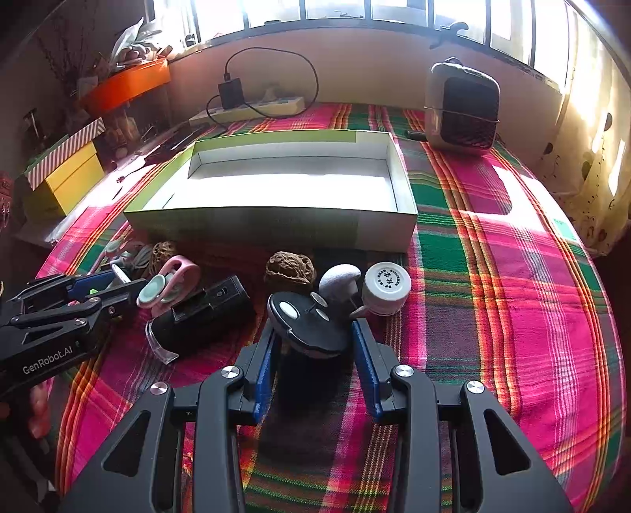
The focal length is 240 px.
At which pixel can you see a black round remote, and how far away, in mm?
(308,320), 105 mm

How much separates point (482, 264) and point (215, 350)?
0.636 feet

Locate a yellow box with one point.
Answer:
[67, 178]

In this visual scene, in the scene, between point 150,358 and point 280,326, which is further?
point 150,358

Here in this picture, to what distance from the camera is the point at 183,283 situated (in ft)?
0.48

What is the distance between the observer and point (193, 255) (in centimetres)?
17.5

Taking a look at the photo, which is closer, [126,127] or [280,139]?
[280,139]

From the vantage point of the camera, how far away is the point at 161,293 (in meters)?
0.13

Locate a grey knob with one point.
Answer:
(339, 280)

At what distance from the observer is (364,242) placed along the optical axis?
16.1 centimetres

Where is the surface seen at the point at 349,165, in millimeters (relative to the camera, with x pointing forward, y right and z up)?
(244, 38, 106)

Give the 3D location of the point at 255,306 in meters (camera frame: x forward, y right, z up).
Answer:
(0.145, -0.036, -0.026)

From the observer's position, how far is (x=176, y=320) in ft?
0.38

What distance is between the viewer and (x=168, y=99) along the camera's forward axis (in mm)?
462

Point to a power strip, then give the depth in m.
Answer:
(250, 114), 0.410 m

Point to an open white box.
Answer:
(276,225)

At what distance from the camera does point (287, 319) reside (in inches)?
3.89

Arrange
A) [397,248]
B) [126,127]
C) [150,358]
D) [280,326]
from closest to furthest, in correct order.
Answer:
[280,326], [150,358], [397,248], [126,127]

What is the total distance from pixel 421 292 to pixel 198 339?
0.447 feet

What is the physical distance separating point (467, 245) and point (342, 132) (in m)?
0.17

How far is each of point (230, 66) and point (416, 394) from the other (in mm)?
678

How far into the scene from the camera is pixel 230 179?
9.59 inches

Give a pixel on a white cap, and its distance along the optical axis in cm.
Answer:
(387, 284), 12.7 cm
